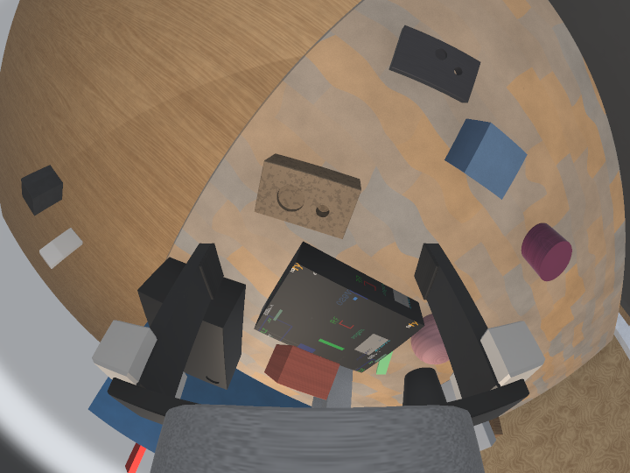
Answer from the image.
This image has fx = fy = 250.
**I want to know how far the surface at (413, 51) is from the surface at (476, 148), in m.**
0.079

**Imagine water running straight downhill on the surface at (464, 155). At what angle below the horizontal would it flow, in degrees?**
90

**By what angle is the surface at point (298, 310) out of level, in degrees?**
0

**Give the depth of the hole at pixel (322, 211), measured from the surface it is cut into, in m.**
0.010

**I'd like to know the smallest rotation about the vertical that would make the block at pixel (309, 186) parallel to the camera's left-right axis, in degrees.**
16

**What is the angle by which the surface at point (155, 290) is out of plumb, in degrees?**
0

